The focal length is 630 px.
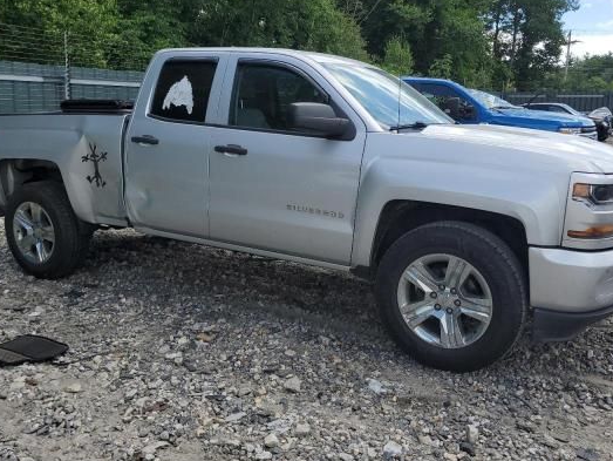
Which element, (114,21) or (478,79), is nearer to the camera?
(114,21)

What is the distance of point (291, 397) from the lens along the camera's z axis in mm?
3548

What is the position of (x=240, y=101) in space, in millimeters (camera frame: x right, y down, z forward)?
(-478, -939, 4557)

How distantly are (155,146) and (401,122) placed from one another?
73.4 inches

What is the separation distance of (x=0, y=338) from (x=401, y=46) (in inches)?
1249

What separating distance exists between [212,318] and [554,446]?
251cm

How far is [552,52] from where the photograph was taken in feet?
176

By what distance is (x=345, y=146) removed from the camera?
401 cm

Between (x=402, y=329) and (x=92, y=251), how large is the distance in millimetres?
3748

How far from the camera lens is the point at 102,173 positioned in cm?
505

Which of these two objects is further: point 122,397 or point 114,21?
point 114,21

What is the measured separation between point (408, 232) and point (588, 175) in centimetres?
107

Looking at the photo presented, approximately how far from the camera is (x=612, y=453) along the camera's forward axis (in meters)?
3.06

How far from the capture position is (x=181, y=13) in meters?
20.8

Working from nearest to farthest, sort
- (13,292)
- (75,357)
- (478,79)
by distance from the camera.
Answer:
(75,357) → (13,292) → (478,79)

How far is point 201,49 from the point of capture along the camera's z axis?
4.82 metres

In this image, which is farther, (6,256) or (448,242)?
(6,256)

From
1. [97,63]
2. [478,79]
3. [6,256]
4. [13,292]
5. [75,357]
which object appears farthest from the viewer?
[478,79]

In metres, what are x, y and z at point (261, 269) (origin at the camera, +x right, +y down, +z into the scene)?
(-0.41, 0.36, 5.84)

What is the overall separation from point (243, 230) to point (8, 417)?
184 centimetres

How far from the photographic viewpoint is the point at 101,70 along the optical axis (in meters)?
12.2

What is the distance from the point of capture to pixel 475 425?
10.7 feet

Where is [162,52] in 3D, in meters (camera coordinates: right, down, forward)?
(-1.15, -1.42, 5.00)
